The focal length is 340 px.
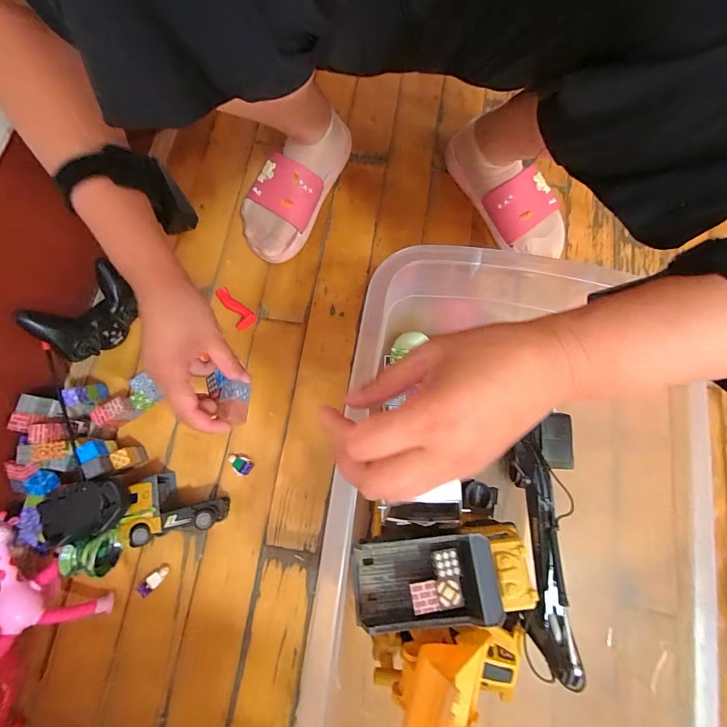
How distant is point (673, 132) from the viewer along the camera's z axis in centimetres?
19.7

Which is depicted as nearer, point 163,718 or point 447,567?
point 447,567

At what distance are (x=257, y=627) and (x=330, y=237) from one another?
536 mm

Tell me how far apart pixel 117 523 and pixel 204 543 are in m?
0.102

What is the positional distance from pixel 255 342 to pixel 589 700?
2.038 ft

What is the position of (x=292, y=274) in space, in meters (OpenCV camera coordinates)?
(-0.107, -0.136, 0.513)

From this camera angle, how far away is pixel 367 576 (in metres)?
0.294

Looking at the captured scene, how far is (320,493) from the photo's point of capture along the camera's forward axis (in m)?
0.443

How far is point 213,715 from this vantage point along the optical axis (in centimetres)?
38.6

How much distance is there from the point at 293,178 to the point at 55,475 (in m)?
0.482

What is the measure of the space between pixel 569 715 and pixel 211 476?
0.528 meters

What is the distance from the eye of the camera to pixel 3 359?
0.379 m

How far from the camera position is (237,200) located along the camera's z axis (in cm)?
54.7

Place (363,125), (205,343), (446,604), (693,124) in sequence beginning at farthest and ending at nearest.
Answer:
(363,125) > (205,343) > (446,604) > (693,124)

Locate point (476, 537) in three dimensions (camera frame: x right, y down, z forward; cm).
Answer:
(8.9, 13.8, 26.8)

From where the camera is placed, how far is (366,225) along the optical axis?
529 mm

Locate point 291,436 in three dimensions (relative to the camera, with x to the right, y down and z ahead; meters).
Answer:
(-0.098, 0.099, 0.460)

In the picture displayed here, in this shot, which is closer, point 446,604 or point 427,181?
point 446,604

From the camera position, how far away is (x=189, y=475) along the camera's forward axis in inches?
17.56

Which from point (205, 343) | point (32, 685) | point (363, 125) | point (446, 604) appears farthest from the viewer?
point (363, 125)

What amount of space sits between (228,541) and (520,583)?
1.128 ft

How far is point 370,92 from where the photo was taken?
1.928 feet
